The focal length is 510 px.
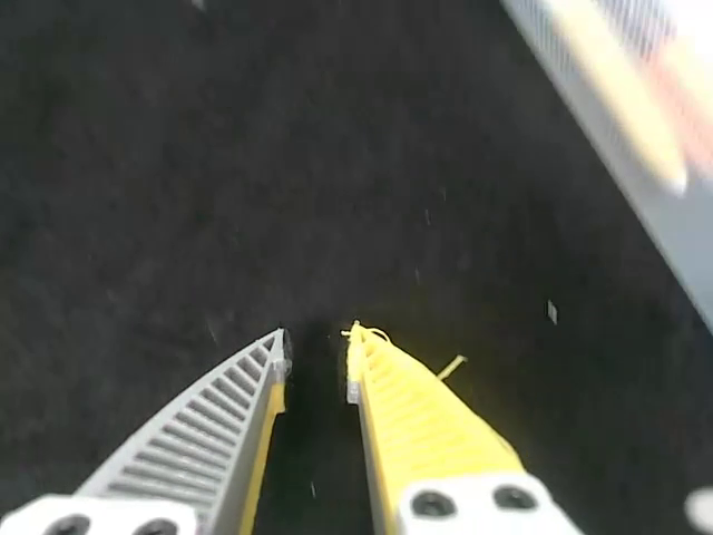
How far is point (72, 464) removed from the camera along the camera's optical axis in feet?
0.44

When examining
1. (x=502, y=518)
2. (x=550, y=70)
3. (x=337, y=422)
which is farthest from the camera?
(x=550, y=70)

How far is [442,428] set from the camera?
0.10m

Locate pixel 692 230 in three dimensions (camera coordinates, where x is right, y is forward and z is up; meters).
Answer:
(0.111, 0.162, 0.010)

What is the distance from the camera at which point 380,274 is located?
0.15 meters

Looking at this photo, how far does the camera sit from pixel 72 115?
5.82 inches

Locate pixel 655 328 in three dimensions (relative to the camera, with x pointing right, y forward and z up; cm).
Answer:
(9.8, 16.0, -2.1)

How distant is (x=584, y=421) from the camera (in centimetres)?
15.3

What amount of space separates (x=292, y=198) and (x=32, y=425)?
93 mm

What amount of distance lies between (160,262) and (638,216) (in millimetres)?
149

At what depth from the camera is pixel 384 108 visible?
159 mm

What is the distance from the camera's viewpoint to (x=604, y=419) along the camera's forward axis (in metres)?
0.15

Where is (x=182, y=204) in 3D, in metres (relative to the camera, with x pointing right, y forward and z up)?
(-0.047, 0.148, 0.016)

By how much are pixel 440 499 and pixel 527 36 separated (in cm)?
15.1

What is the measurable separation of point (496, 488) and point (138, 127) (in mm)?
133

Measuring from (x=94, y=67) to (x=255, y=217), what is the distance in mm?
65

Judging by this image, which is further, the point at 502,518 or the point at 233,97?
the point at 233,97

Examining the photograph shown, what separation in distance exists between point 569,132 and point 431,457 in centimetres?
12.3

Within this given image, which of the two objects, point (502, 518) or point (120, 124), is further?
point (120, 124)

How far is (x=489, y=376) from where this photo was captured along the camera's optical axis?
152mm

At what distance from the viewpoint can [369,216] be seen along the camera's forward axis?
6.06 inches

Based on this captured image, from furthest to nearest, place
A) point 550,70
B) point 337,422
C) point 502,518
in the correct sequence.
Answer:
point 550,70 → point 337,422 → point 502,518
